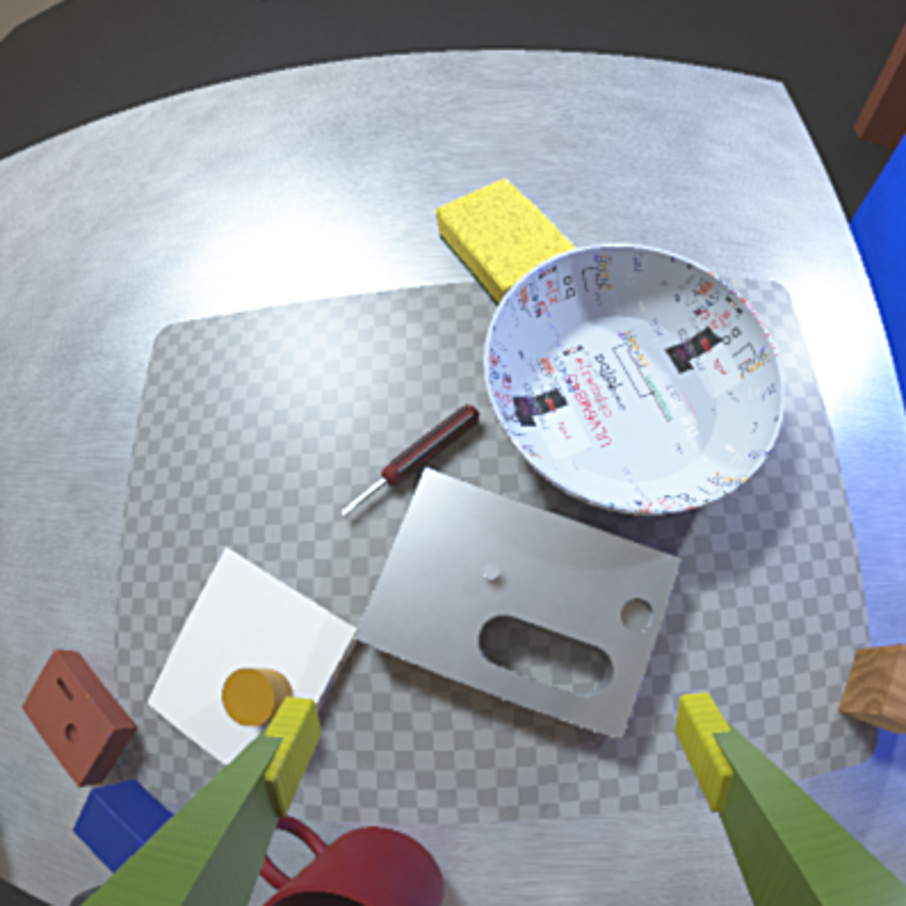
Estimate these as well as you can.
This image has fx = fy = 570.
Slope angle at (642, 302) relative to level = 40°
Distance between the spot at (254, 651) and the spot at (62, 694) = 15.6 cm
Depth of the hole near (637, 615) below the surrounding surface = 0.9 cm
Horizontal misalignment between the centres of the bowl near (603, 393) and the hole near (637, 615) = 14.5 cm
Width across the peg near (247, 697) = 3.4 cm
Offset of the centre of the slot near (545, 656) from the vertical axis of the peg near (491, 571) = 5.4 cm
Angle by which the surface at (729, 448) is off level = 43°
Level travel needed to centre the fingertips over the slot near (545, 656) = 2.6 cm
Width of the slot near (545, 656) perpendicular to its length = 2.8 cm
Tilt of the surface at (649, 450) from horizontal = 0°
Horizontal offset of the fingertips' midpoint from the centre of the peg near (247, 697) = 14.4 cm
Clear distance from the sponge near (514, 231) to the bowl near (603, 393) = 1.0 cm
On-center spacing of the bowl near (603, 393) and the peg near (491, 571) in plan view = 14.9 cm
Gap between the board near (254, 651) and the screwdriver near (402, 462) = 5.6 cm
